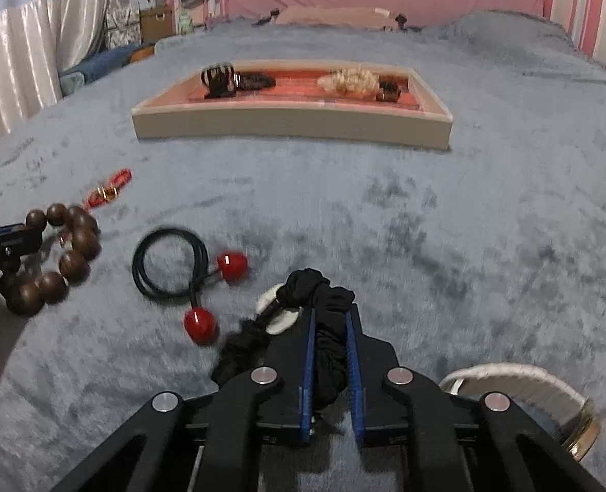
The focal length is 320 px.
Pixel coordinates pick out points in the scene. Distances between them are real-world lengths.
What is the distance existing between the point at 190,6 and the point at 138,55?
549mm

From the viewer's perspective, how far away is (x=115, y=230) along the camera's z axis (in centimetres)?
19.7

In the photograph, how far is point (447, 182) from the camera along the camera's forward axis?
238mm

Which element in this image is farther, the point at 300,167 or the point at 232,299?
the point at 300,167

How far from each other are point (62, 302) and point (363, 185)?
0.223 meters

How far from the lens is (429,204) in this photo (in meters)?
0.216

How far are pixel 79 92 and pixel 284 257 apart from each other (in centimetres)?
79.6

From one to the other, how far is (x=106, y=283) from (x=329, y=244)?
0.451 feet

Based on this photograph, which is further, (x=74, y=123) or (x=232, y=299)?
(x=74, y=123)

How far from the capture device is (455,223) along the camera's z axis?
0.200m

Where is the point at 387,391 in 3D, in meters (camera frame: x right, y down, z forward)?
(0.021, 0.036, 0.072)

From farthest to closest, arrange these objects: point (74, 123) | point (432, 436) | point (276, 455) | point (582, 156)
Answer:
1. point (74, 123)
2. point (582, 156)
3. point (276, 455)
4. point (432, 436)

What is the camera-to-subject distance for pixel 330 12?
1.415 meters

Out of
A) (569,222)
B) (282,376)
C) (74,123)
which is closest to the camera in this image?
(282,376)

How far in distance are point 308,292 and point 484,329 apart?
0.096 meters

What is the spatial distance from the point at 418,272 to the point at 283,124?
18.8 centimetres

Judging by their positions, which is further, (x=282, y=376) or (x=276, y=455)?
(x=276, y=455)

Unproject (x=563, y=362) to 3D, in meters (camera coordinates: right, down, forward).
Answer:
(0.140, 0.066, 0.121)

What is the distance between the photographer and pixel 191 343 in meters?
0.139

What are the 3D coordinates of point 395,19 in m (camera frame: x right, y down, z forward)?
(0.514, -1.315, 1.440)

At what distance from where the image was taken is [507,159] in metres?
0.272

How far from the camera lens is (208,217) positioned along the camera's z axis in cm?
20.2

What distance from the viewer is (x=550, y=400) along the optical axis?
10.1 centimetres
